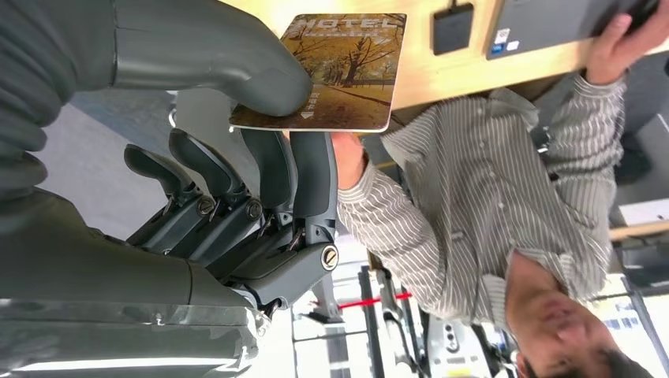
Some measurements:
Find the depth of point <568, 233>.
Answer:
565mm.
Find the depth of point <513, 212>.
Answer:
587mm.
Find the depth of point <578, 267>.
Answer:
551mm.
